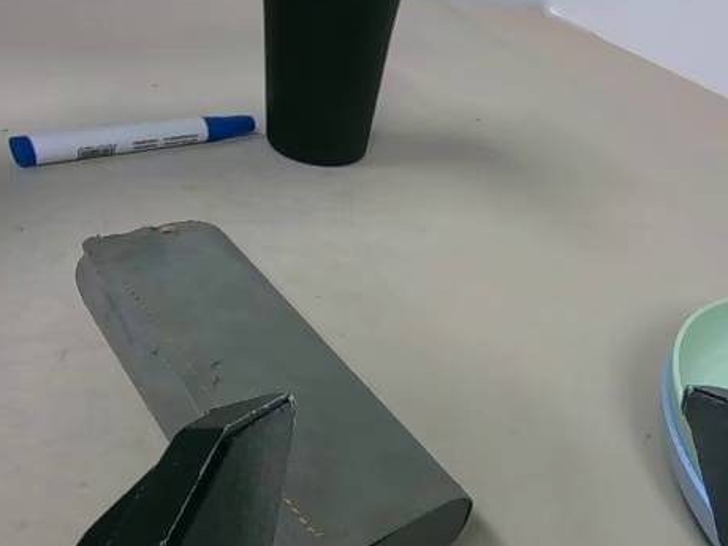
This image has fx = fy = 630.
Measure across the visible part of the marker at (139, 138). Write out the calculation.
Actual span ≈ 12.5 cm
Edge pixels: (12, 152), (256, 127)
Span in pixels = √((256 − 12)² + (152 − 127)²) = 245 px
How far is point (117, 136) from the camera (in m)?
0.314
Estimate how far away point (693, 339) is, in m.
0.246
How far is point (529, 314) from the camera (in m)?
0.288
